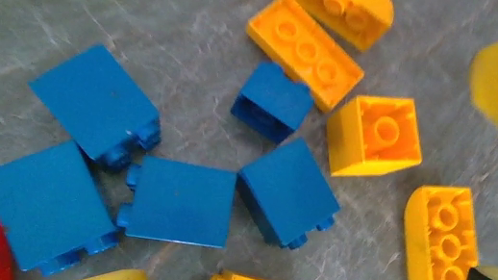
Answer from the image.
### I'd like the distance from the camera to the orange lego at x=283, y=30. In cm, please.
20.9 cm.

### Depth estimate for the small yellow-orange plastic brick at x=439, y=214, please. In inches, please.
8.2 in.

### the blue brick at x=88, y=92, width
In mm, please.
43 mm.

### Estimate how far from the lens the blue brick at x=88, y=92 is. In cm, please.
14.9 cm.

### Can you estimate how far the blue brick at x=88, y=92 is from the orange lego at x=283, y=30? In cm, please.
10.5 cm.

